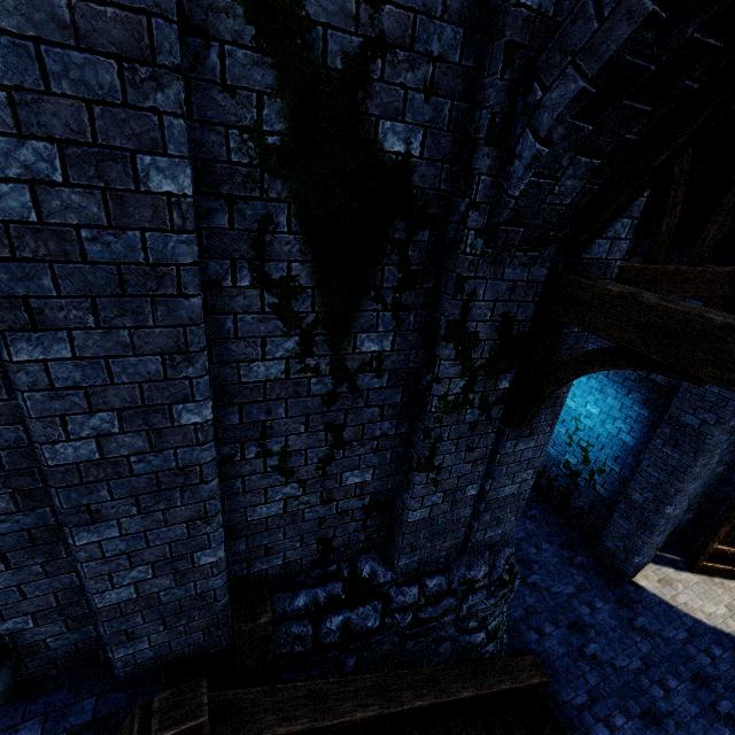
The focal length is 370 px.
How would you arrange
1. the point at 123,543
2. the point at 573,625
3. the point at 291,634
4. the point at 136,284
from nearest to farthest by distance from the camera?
the point at 136,284, the point at 123,543, the point at 291,634, the point at 573,625

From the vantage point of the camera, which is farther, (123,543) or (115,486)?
(123,543)

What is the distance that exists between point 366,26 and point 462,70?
2.40 ft

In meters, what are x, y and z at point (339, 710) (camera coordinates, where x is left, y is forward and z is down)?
(0.28, 3.70, 3.45)

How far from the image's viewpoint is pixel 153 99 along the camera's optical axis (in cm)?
179

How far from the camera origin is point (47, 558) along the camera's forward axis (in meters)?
2.95

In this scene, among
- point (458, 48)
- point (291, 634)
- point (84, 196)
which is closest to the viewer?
point (84, 196)

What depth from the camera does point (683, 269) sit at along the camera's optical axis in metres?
5.04

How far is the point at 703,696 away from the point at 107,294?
35.3ft

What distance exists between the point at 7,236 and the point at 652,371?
160 inches

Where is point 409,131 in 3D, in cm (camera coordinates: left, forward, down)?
(-29, 259, -166)

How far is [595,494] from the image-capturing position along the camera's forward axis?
912cm

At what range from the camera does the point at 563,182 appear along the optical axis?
2639 mm

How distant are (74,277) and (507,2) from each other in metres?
3.05

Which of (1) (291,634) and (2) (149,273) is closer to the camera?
(2) (149,273)

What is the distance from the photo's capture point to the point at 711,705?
6.46 m

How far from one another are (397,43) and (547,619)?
9.54 meters

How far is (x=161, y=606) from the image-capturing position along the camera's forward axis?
3.27 m

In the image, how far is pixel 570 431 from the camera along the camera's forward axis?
963 centimetres

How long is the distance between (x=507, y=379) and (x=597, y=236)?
1.48 m

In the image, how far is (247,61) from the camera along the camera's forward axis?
2084 mm

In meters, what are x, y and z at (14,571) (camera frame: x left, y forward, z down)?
(2.78, 2.89, 1.60)

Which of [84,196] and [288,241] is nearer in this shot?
[84,196]
